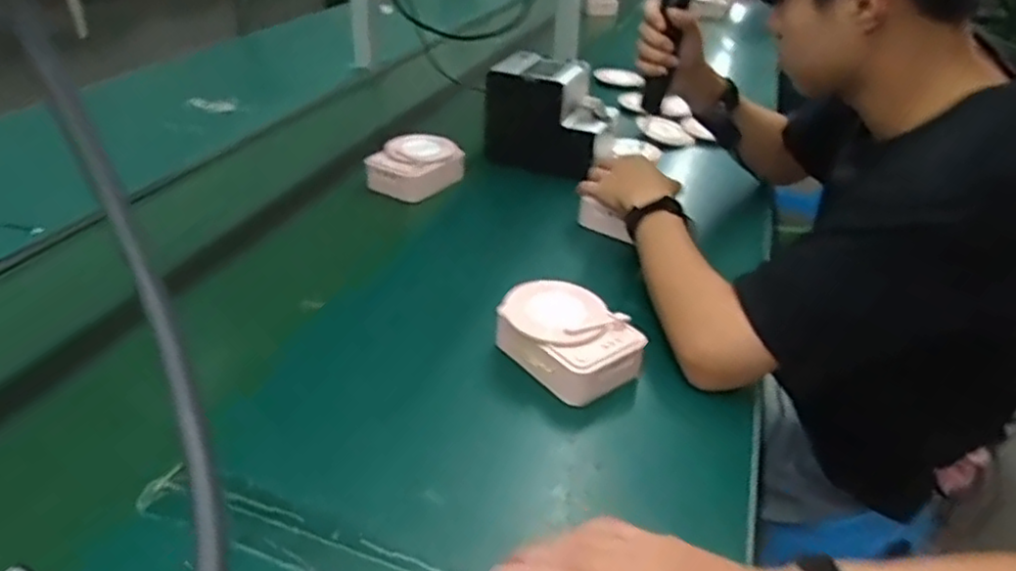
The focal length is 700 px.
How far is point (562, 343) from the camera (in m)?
0.66
